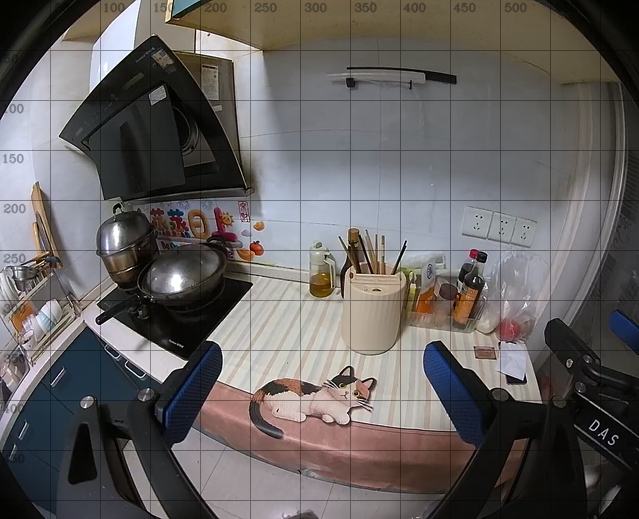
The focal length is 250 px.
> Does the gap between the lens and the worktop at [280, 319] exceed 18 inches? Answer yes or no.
Yes
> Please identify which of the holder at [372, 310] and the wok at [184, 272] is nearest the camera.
holder
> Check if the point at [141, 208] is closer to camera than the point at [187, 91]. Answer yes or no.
No
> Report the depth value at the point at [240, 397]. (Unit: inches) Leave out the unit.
19.7
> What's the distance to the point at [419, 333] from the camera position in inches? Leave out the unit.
25.9
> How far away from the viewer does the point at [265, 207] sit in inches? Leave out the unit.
31.6
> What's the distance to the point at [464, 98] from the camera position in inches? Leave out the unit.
17.3
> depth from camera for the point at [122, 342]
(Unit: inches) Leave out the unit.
24.0
